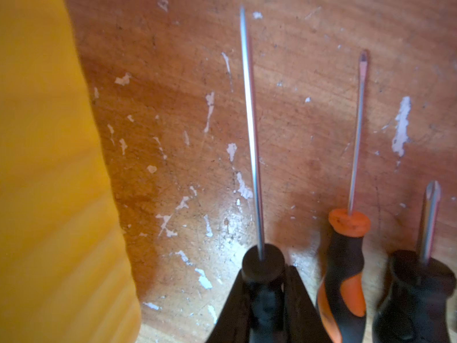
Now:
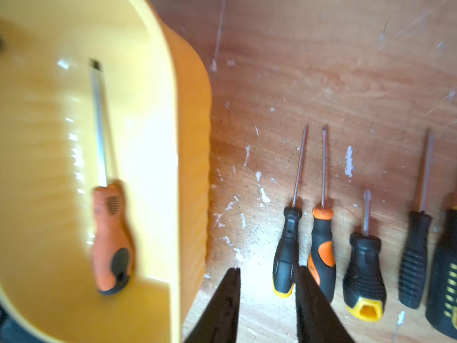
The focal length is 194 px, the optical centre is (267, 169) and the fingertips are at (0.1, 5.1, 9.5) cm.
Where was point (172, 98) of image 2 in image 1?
out of view
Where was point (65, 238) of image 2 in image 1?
out of view
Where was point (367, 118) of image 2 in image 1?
[450, 38]
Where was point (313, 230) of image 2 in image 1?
[331, 251]
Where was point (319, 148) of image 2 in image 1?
[347, 100]
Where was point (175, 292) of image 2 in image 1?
out of view
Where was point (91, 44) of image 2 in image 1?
out of view
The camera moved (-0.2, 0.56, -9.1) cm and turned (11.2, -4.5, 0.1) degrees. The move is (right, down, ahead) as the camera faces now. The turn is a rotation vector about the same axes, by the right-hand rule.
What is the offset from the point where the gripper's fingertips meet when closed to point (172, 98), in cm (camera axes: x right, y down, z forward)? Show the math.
In image 1: out of view, so can't triangulate
Depth ≈ 8.7 cm
Right of the camera ≈ -4.3 cm
Down from the camera ≈ -3.0 cm
From the fingertips = (right, down, depth) - fingertips = (-4.3, -3.0, 8.7) - (0.1, 5.1, 9.5) = (-4.4, -8.1, -0.8) cm
Between the fingers? no
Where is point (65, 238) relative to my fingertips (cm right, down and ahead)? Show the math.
In image 1: out of view, so can't triangulate
Depth ≈ 19.0 cm
Right of the camera ≈ -19.9 cm
Down from the camera ≈ 6.4 cm
From the fingertips = (right, down, depth) - fingertips = (-19.9, 6.4, 19.0) - (0.1, 5.1, 9.5) = (-20.0, 1.3, 9.5) cm
Between the fingers? no
